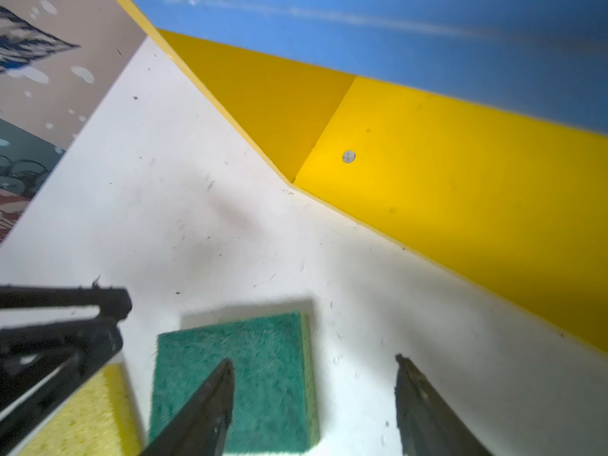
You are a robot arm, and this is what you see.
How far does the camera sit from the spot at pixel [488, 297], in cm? 13.9 cm.
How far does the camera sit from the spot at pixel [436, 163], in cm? 16.0 cm.
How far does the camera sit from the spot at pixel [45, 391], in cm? 10.4 cm.
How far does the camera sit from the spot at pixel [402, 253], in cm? 16.4 cm.
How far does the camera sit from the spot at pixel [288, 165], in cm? 18.9 cm.
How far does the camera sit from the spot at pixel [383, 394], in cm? 14.6 cm.
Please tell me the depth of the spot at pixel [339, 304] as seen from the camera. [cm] 17.0 cm.
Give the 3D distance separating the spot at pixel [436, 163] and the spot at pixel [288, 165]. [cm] 10.1 cm.
